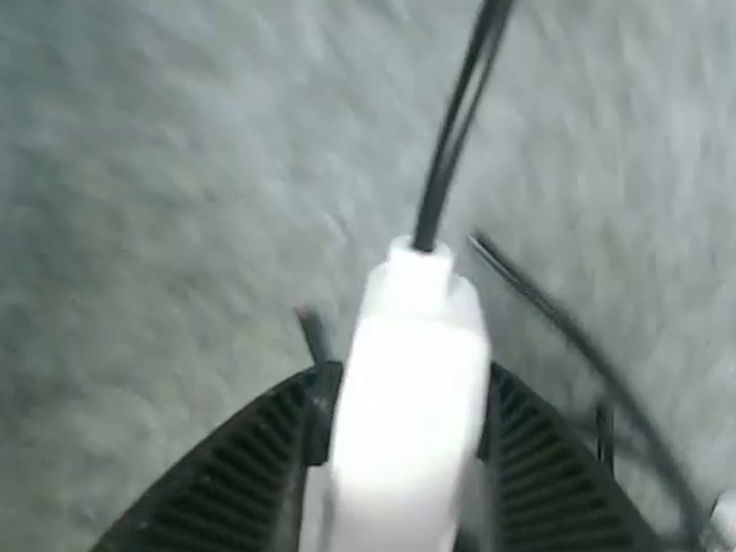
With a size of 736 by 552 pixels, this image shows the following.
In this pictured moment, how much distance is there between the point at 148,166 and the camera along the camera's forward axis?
17.3cm

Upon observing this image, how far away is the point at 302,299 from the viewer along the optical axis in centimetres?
18.6

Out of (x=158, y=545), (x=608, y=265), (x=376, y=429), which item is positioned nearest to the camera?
(x=158, y=545)

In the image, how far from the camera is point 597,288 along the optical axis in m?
0.20

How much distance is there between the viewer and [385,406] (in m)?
0.11

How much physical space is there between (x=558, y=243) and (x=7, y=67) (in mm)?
151

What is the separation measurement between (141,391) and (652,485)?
0.538 feet

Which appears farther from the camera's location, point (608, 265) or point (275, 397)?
point (608, 265)

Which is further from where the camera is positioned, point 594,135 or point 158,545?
point 594,135

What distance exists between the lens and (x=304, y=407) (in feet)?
0.37

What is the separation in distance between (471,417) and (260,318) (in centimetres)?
8.8

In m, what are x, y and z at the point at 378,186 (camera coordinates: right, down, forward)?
(0.003, -0.025, 0.181)

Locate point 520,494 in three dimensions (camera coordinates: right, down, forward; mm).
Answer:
(22, 32, 94)

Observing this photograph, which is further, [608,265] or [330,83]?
[608,265]

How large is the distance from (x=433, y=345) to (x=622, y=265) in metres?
0.11

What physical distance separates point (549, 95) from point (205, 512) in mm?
143

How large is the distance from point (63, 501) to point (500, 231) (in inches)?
5.69

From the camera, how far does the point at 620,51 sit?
18.0cm

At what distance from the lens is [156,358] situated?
18.4 cm

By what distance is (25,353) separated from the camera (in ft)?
0.59

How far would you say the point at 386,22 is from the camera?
172 millimetres

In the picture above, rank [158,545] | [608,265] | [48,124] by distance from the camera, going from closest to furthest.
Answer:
[158,545] < [48,124] < [608,265]

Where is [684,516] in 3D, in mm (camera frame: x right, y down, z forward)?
(108, 82, 218)
